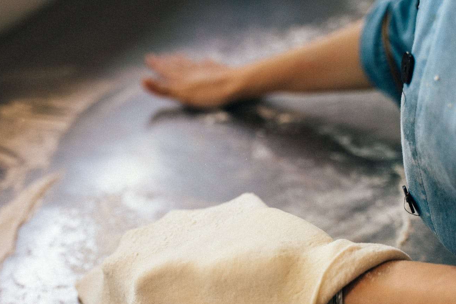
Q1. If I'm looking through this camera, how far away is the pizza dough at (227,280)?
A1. about 604 millimeters

